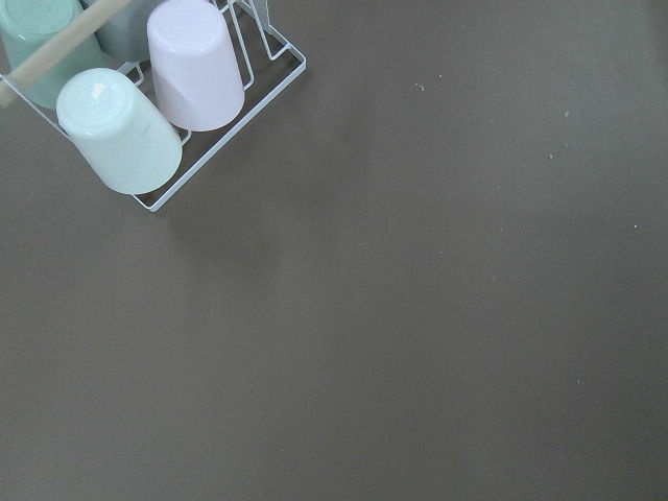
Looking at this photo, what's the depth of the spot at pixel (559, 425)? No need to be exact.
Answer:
49 cm.
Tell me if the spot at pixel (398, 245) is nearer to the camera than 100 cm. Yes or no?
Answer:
Yes.
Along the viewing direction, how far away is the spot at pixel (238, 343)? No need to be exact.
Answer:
48 cm.
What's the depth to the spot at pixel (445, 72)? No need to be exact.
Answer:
54 cm.
